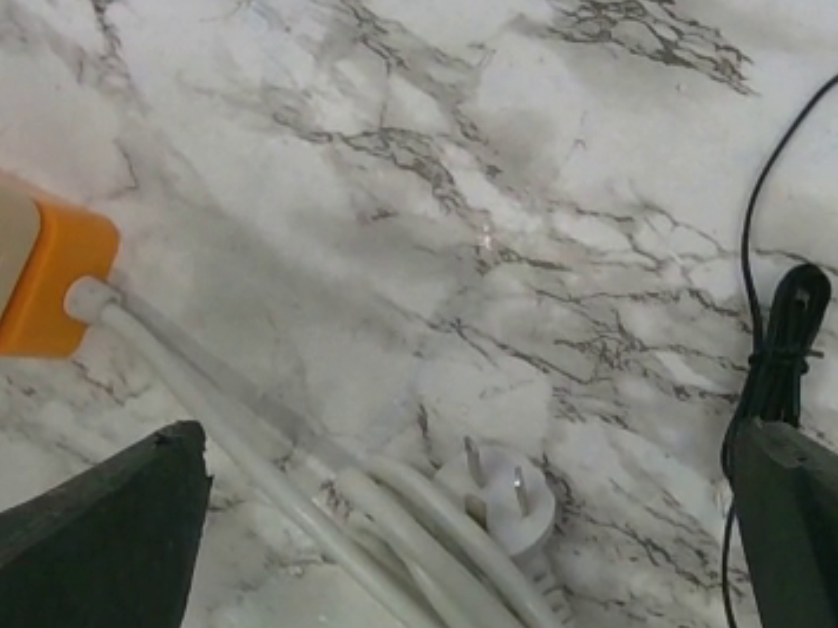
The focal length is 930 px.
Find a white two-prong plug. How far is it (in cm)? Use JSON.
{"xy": [501, 489], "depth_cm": 24.8}
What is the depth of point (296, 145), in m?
0.289
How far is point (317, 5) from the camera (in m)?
0.291
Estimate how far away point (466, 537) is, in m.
0.234
